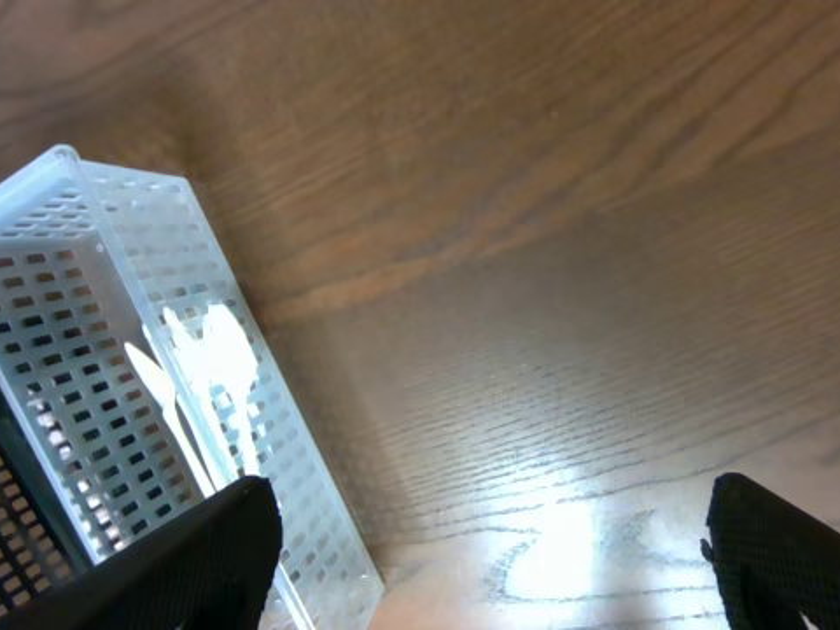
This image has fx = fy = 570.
the white basket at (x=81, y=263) lateral offset relative to the gripper - left: 28.5 cm
the white basket distance along gripper axis - 30.1 cm
